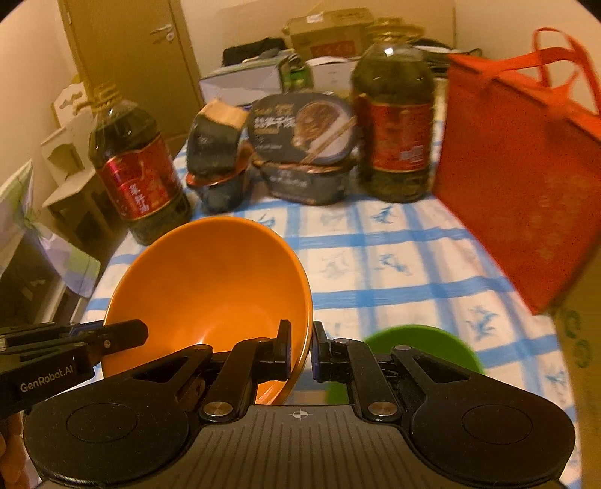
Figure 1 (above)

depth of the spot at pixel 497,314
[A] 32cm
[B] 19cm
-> A
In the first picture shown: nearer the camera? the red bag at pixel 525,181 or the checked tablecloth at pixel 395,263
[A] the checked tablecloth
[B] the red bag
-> B
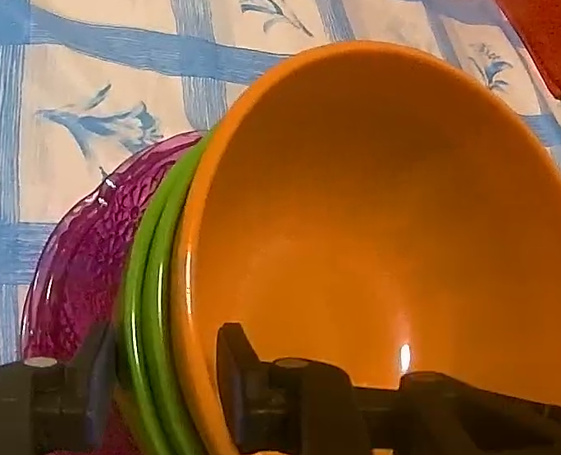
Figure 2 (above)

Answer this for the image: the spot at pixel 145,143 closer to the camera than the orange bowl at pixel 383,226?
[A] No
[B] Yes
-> A
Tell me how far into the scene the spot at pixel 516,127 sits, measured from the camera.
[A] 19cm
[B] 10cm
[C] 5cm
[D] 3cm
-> A
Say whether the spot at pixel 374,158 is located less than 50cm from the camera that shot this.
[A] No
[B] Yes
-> B
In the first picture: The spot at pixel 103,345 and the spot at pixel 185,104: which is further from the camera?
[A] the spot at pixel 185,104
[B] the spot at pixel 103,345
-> A
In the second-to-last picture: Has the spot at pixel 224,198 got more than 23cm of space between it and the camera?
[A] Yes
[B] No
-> A
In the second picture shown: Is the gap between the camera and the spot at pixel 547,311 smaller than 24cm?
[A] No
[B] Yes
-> B
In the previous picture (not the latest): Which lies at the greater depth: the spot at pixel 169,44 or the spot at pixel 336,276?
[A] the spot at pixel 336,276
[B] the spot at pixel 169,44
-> B
